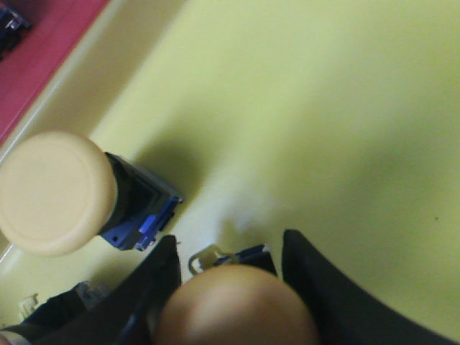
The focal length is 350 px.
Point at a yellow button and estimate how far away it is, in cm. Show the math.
Position in the image: (58, 183)
Endpoints: (58, 132), (58, 254)
Span in the image = 254 - 132 = 122 px
Real span ≈ 3.7 cm
Depth = focal length · real span / span in the image = 350 · 3.7 / 122 = 10.6 cm
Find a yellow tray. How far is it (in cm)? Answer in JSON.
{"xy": [304, 115], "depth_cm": 17.5}
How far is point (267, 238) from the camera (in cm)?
16.9
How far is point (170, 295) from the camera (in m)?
0.090
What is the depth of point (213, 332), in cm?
8.3
